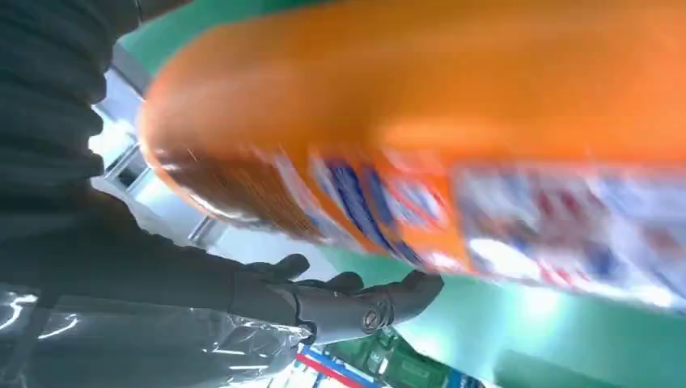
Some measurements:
**Question:** Tell me if pixel (503,137) is beyond 20 centimeters from the camera. Write 1 for yes and 0 for no.
**Answer:** 0

**Question:** So how far away from us is pixel (443,126) in this picture, in centimetres? Leave out the unit.
**Answer:** 7.1

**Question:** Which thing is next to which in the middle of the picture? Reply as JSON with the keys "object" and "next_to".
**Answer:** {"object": "orange bottle", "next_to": "black robotic fingers"}

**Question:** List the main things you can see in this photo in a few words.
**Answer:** Orange bottle, black robotic hand, green surface, colourful printed item

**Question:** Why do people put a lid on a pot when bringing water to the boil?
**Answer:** A lid keeps the heat and steam in, so the water boils sooner.

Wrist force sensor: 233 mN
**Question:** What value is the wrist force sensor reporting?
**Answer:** The wrist force sensor is reporting 233 mN.

**Question:** How far does the orange bottle near (452,138) lie from the point of view of this shot, in centimetres? Leave out the unit.
**Answer:** 7.0

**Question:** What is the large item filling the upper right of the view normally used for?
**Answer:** It is normally used to hold a liquid, such as a drink.

